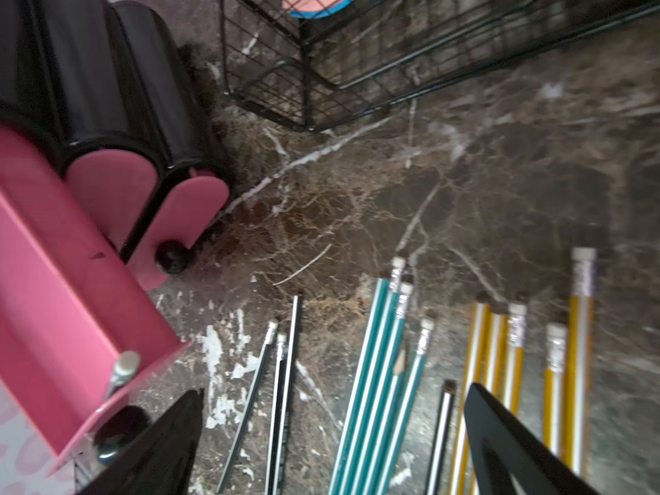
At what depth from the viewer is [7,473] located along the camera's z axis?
1.578ft

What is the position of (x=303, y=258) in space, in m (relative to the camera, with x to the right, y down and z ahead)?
(-0.021, 0.008, 0.215)

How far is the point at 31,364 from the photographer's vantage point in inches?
9.17

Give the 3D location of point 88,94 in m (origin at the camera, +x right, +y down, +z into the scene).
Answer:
(-0.166, -0.098, 0.183)

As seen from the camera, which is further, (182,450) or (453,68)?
(453,68)

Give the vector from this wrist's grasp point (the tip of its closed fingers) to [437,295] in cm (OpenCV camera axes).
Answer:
(6.0, -2.6, 6.8)

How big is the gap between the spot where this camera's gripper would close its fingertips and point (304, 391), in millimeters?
137

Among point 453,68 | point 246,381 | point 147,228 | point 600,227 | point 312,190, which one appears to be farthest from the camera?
point 246,381

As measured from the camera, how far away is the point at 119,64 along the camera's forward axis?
0.216m

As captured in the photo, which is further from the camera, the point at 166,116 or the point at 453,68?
the point at 166,116

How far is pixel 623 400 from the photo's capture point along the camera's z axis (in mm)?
123

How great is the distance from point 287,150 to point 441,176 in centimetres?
12.1

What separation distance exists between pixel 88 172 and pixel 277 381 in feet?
0.638

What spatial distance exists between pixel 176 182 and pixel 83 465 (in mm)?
668

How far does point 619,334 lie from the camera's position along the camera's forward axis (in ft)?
0.405

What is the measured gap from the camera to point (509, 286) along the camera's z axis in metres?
0.144

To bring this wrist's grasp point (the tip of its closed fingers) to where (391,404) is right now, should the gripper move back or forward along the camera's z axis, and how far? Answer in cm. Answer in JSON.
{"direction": "forward", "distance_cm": 7.8}

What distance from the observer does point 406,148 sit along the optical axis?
170mm

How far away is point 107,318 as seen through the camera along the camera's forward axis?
12.1cm

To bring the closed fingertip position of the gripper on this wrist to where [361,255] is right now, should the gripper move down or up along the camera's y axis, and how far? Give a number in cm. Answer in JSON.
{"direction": "up", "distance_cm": 4.6}

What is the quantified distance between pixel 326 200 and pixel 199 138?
4.78 inches

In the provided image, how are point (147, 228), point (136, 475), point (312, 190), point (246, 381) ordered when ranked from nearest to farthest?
point (136, 475), point (312, 190), point (147, 228), point (246, 381)

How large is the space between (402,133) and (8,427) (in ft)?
2.650

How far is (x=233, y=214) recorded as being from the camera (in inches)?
10.24

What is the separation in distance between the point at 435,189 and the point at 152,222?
22.0 centimetres

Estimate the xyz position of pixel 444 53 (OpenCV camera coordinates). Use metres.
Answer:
(0.062, -0.100, 0.156)

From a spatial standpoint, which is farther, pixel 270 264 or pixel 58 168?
pixel 270 264
